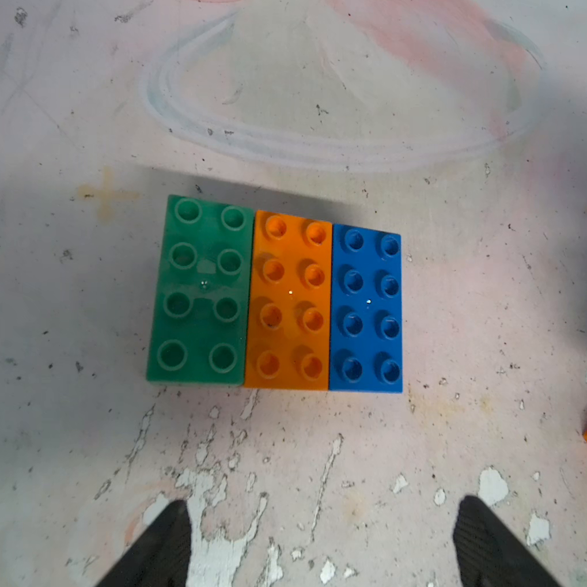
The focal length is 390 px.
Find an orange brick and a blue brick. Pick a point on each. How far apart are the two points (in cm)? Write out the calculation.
Orange brick: at (292, 246), depth ≈ 15.4 cm
Blue brick: at (364, 363), depth ≈ 15.3 cm
Offset across the image ≈ 5.2 cm
Depth offset = 15.4 − 15.3 = 0.1 cm
Distance = √(offset across the image² + depth offset²) = √(5.2² + 0.1²) = 5.2 cm
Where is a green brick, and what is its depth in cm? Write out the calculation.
Pixel: (200, 322)
Opposite edges: (194, 383), (212, 202)
Span in pixels = √((212 − 194)² + (383 − 202)²) = 182 px
Physical span ≈ 6.3 cm
Distance from the camera = focal length × physical span ÷ span in pixels = 390 × 6.3 ÷ 182 = 13.5 cm
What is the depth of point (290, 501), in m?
0.171
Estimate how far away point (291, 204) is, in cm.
19.9
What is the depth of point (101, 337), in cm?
16.1
